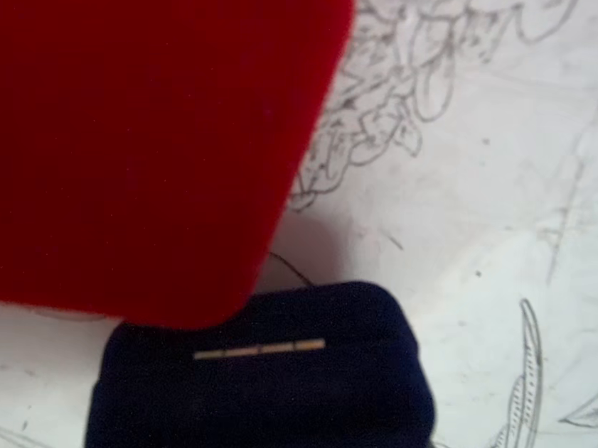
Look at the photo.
From the camera, how far is the point at (498, 138)? Answer: approximately 0.088 m
Report the point-to-point distance between the point at (498, 138) and the point at (269, 219). Answer: approximately 0.050 m
What is the depth separation between the point at (269, 219) and the point at (552, 268), the farther of the two? Answer: approximately 0.051 m
Judging from the image, how far is the point at (64, 221) from the point at (330, 167)? Answer: approximately 0.045 m
What's the distance between the point at (552, 268) and the point at (586, 155)? Answer: approximately 0.027 m
From this vantage point, how far off is the point at (330, 167)? Answer: approximately 0.085 m
